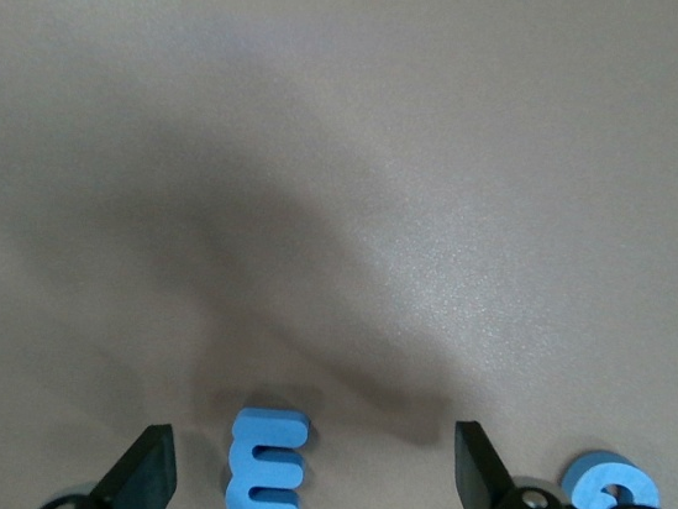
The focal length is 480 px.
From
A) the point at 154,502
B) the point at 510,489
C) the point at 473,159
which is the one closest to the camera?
the point at 510,489

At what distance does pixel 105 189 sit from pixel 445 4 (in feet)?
0.398

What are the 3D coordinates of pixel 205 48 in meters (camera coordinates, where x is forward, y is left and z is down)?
(0.148, 0.041, -0.064)

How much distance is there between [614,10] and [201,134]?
0.453 ft

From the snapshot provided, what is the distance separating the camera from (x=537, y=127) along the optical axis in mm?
154

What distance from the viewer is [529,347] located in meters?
0.158

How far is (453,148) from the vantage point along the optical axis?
153 mm

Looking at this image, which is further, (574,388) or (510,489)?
(574,388)

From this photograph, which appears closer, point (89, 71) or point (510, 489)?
point (510, 489)

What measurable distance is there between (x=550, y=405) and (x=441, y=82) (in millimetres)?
114

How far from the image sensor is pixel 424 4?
150mm

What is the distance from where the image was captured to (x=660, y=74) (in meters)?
0.154

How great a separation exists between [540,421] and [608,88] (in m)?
0.113

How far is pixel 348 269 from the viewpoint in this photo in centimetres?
15.4

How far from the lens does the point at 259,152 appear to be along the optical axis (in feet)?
0.494

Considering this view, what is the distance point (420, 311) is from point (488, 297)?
0.91 inches

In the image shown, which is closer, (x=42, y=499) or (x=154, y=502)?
(x=154, y=502)

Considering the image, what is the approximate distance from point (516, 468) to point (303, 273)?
0.099m

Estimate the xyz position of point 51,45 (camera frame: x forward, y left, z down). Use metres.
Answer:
(0.146, 0.088, -0.064)

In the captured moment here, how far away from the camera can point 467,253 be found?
15.6 centimetres

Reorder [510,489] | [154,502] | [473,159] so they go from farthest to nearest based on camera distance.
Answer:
1. [473,159]
2. [154,502]
3. [510,489]

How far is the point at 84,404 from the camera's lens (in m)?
0.153

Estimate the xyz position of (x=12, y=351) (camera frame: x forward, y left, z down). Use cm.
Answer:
(15.1, 10.3, 3.1)
